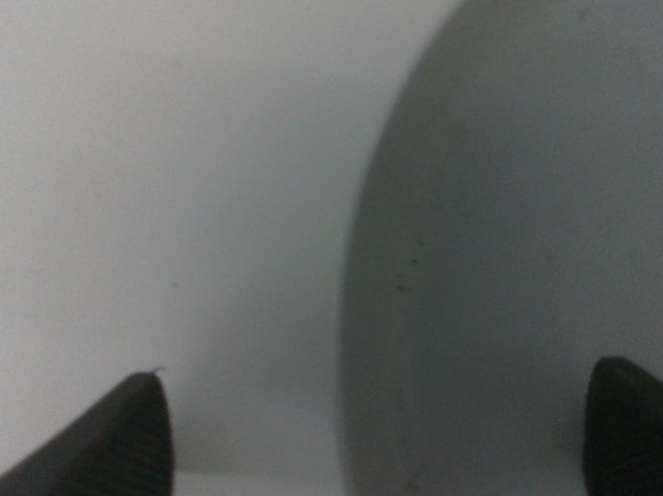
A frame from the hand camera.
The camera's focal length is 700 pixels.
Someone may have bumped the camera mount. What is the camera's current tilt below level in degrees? 77
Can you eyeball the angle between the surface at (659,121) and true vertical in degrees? 89
